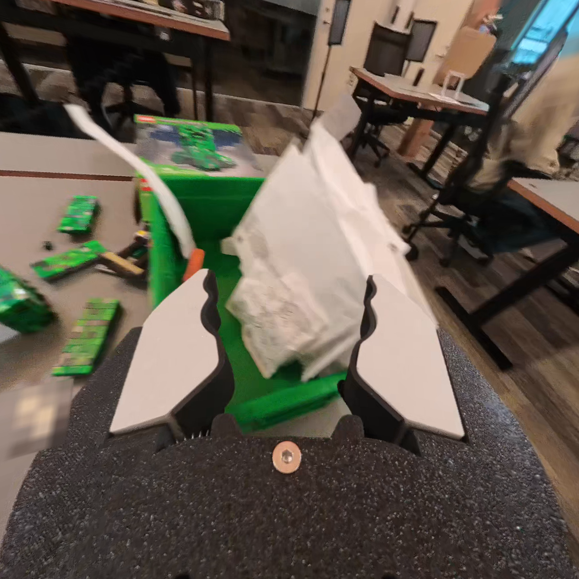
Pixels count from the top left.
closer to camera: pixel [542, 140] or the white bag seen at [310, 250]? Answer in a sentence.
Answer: The white bag seen at [310, 250] is closest.
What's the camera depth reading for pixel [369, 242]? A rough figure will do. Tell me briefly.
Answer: About 198 mm.
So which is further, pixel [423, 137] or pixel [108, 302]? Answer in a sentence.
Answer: Pixel [423, 137] sits farther back.
